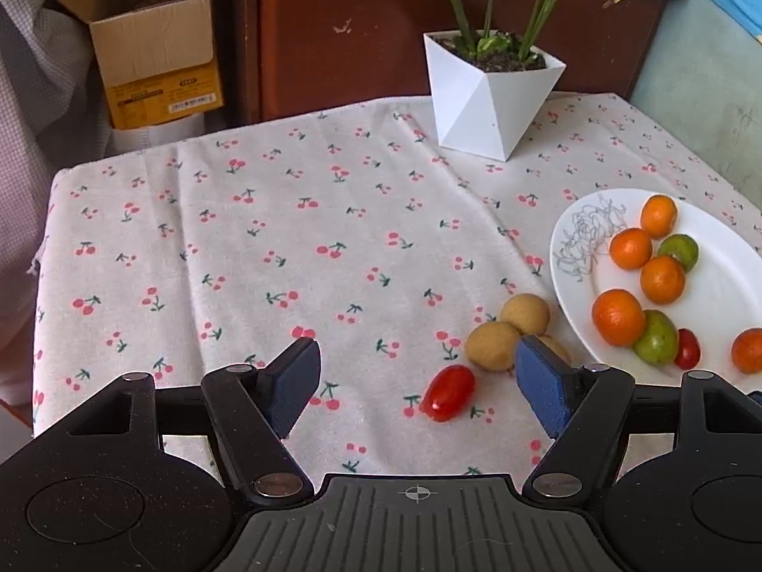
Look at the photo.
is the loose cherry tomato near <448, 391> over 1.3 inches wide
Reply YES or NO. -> NO
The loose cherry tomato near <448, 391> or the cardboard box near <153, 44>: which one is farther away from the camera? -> the cardboard box
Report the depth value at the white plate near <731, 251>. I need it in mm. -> 322 millimetres
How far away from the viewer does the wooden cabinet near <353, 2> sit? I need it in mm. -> 329 millimetres
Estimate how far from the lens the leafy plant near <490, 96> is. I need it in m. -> 0.327 metres
